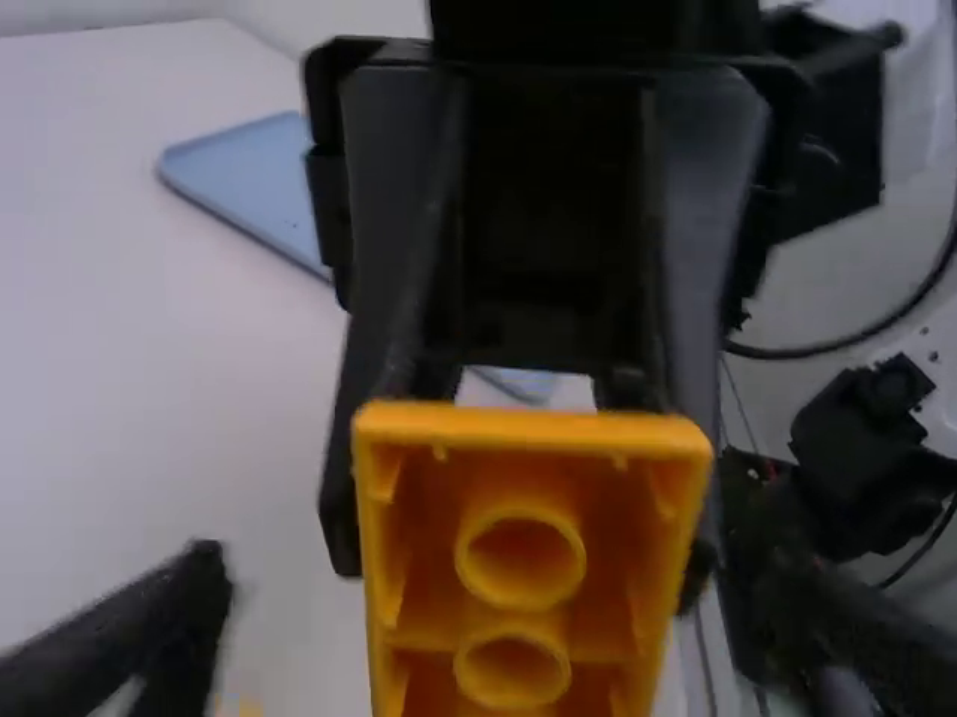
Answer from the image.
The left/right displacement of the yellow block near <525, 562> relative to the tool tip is 0.1 inches to the right.
